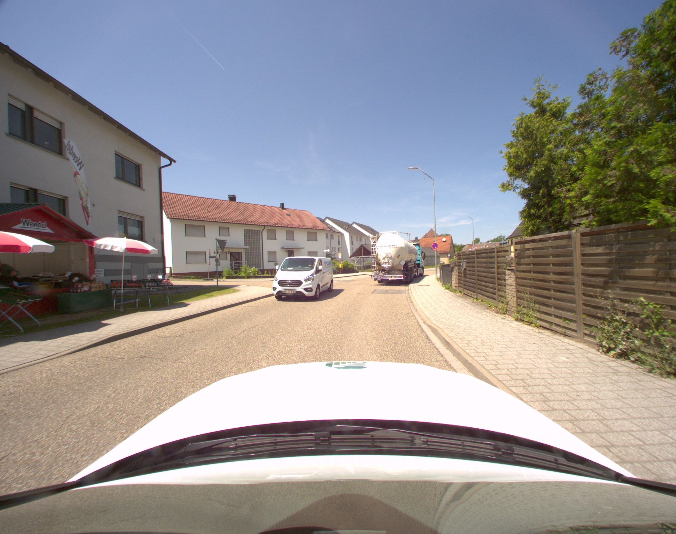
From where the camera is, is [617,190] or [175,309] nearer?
[617,190]

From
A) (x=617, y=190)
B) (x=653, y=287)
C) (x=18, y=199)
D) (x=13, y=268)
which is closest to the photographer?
(x=653, y=287)

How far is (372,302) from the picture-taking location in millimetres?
10235

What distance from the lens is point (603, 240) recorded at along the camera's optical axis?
12.2ft

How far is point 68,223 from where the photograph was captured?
24.6 ft

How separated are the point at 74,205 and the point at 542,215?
15.5 metres

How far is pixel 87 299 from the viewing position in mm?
7636

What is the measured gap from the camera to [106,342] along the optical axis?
16.2 ft

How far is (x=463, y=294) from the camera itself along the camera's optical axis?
36.1 feet

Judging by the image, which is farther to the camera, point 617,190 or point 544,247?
point 544,247

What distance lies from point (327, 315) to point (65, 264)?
29.6 feet

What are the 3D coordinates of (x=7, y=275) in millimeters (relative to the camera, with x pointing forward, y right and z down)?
(6480, -8580, 259)

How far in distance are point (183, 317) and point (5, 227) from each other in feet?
15.1

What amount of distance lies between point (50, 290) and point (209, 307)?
4.00 m

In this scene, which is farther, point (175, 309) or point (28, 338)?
point (175, 309)

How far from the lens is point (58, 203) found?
9847 millimetres

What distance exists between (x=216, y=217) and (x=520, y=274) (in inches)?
1119

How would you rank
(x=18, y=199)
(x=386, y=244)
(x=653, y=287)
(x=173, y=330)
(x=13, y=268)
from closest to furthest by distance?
(x=653, y=287), (x=173, y=330), (x=13, y=268), (x=18, y=199), (x=386, y=244)

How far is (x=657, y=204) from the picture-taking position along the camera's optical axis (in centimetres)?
308

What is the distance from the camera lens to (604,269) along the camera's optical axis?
12.1 feet

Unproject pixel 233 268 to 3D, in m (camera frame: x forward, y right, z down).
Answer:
(27.47, -11.82, 0.32)

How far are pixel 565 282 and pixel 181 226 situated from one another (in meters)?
29.1

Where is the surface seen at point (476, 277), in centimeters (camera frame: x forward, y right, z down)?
(930, 493, 44)
